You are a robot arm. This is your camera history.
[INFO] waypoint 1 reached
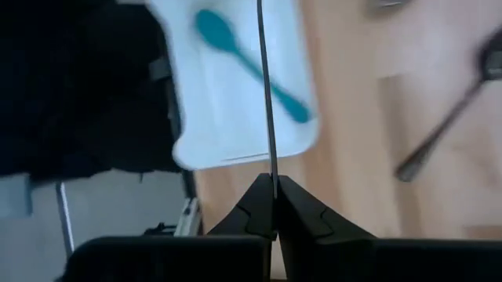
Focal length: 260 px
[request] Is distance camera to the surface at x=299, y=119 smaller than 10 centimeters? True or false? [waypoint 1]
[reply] false
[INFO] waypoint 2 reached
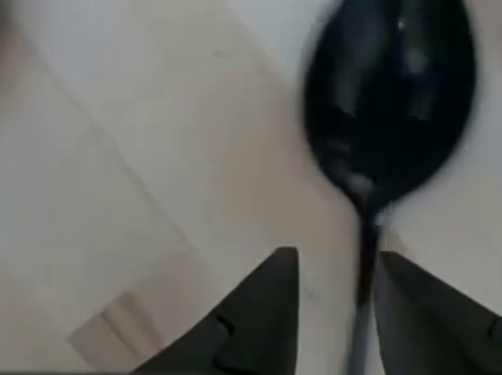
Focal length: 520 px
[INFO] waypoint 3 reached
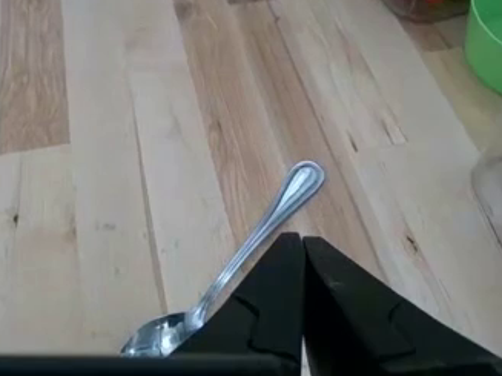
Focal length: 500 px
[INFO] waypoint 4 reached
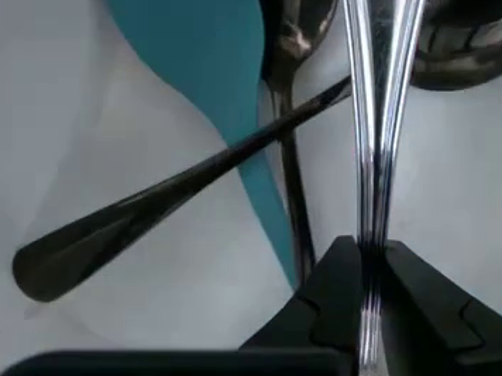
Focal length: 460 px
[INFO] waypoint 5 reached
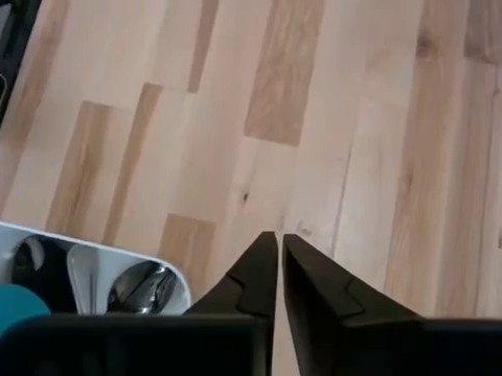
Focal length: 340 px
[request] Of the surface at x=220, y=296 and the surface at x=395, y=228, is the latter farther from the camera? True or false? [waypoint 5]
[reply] true
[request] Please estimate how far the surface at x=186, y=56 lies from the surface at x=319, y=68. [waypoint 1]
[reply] Measured in 3D, the distance from the surface at x=186, y=56 to the surface at x=319, y=68 is 14.6 centimeters.
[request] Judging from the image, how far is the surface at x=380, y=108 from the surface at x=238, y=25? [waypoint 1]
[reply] The distance of the surface at x=380, y=108 from the surface at x=238, y=25 is about 18.2 centimeters.
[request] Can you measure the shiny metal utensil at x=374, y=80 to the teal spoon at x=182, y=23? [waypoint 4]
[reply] The estimated distance from the teal spoon at x=182, y=23 to the shiny metal utensil at x=374, y=80 is 5.6 centimeters.
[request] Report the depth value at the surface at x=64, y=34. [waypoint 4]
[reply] The camera depth at the surface at x=64, y=34 is 11.7 centimeters.
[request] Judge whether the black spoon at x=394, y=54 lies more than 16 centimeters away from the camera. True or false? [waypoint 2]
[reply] false
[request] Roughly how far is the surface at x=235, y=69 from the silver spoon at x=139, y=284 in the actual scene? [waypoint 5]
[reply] The 3D distance between the surface at x=235, y=69 and the silver spoon at x=139, y=284 comes to 18.6 centimeters.
